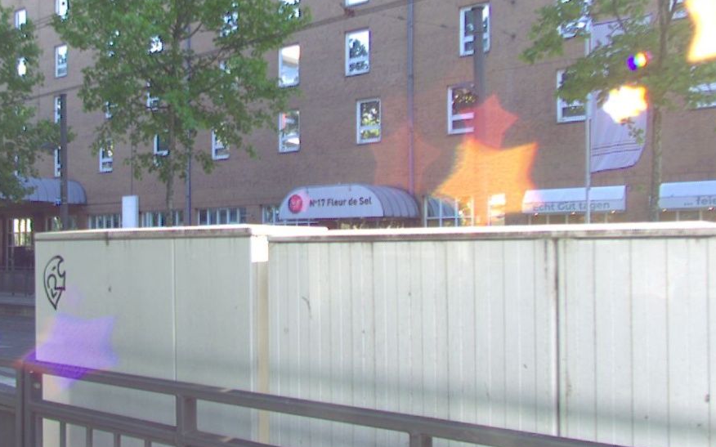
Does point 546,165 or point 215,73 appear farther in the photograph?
point 546,165

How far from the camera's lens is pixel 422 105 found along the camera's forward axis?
3203cm

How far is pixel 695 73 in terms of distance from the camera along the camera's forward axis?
41.6 ft

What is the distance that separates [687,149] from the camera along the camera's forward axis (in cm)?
2744

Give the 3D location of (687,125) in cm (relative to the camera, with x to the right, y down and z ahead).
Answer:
(962, -285, 2738)

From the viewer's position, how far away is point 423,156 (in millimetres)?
31958

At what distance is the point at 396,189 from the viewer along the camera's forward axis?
3238 centimetres

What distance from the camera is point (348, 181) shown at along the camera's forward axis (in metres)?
33.6

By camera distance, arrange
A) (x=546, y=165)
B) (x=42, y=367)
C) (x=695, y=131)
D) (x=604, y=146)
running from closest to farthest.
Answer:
(x=42, y=367), (x=604, y=146), (x=695, y=131), (x=546, y=165)

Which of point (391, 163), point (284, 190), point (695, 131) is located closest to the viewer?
point (695, 131)

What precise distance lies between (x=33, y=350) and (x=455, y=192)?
67.1 feet

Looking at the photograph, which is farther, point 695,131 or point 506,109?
point 506,109

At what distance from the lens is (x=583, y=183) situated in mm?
28998

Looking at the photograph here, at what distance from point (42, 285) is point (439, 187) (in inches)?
1142

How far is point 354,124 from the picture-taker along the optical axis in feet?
110

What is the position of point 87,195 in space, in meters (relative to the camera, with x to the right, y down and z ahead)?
(-14.40, -1.47, 41.91)

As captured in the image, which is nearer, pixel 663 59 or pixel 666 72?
pixel 666 72

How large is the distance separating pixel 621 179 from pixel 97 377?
70.7ft

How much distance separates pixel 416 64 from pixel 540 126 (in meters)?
5.37

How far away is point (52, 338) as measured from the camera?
15346mm

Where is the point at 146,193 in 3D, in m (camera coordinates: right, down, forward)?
(-10.44, -1.50, 39.50)

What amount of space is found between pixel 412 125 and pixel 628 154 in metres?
10.2

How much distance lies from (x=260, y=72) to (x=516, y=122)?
42.6ft
